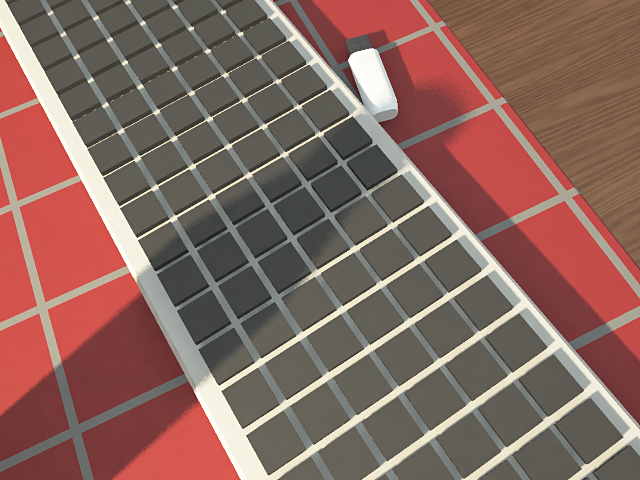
Q1. what depth is the plug @ [371, 79] at
I need it in cm. Leave out the unit.
A1. 28.3

Q2. how far away is point [182, 17] from the camera in this shot
I need it in cm. Leave out the unit.
A2. 30.4

Q3. how far is point [516, 137] from point [223, 84] in real life
I need it in cm. Leave out the unit.
A3. 14.3

Q4. Where along the depth axis is point [223, 84], counting from the camera, in cm? Leave out the unit.
A4. 27.9

Q5. please estimate depth for point [516, 137]
I need it in cm. Leave out the unit.
A5. 27.4

Q6. Along the viewing direction, how far away is point [11, 120], in cm? Leave out the unit.
A6. 30.2

Q7. What is the distance between point [384, 73] and the plug @ [371, 79], measured point to point, in cm? Leave out the unit.
A7. 0.8

Q8. What's nearer the camera in this picture, point [310, 390] or point [106, 208]?
A8. point [310, 390]

